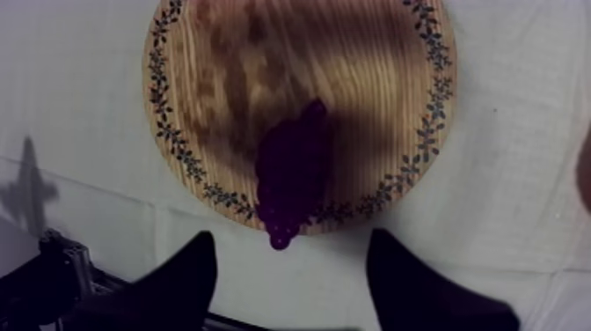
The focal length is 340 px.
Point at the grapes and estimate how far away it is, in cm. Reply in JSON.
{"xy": [295, 172], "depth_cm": 27.5}
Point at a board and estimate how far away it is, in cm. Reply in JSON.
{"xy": [263, 69], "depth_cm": 30.6}
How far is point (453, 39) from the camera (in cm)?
25.9
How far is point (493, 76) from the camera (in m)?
0.272
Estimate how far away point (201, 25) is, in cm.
30.4
